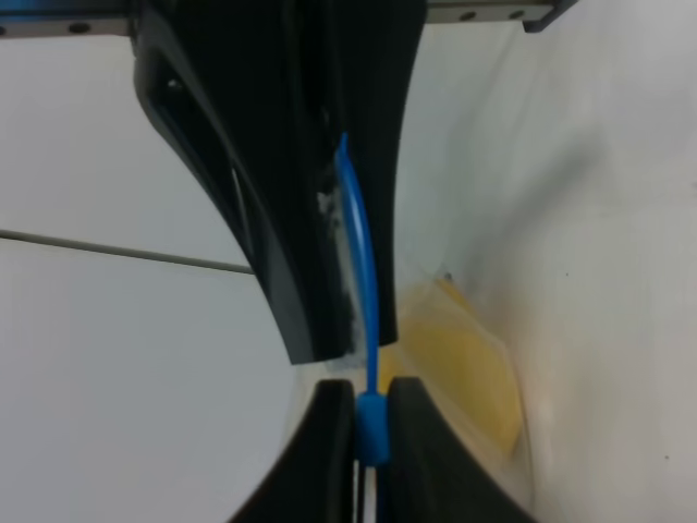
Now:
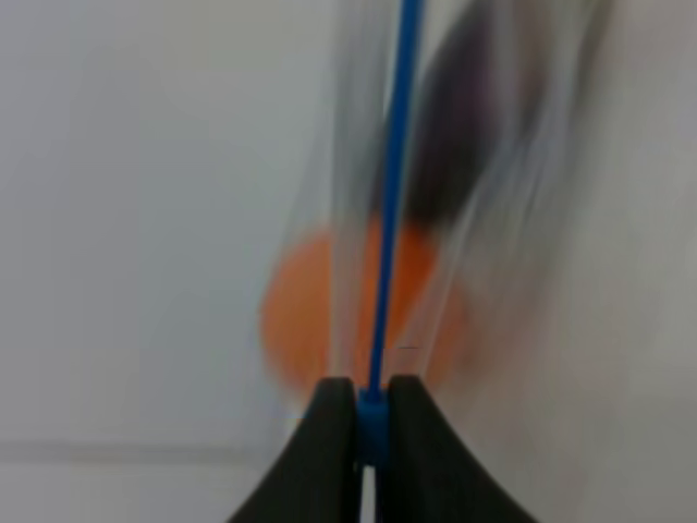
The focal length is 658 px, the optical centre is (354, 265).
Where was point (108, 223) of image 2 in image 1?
out of view
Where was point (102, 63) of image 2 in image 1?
out of view
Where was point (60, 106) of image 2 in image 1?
out of view
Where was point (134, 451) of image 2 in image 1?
out of view
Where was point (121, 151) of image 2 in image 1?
out of view
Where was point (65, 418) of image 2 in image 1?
out of view
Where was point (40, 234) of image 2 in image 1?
out of view
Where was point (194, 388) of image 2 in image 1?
out of view
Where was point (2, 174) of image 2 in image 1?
out of view
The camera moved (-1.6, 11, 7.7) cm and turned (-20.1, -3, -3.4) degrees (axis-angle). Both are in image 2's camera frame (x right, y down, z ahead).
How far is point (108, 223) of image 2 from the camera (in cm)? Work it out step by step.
Match in image 1: out of view, so can't triangulate
Estimated depth ≈ 34.5 cm
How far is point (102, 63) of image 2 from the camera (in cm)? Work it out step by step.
Match in image 1: out of view, so can't triangulate
Estimated depth ≈ 33.3 cm
